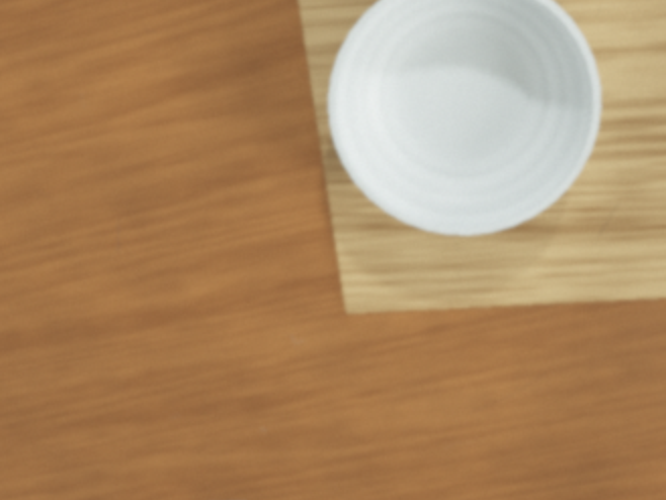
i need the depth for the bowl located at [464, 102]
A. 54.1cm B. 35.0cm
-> B
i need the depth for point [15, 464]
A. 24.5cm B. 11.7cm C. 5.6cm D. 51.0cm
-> D
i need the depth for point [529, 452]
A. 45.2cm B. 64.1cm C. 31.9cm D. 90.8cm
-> A
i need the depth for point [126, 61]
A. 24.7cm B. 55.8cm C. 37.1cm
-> C
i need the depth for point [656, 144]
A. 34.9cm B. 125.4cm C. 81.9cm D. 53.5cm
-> A
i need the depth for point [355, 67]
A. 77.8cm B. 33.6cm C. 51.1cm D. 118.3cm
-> B
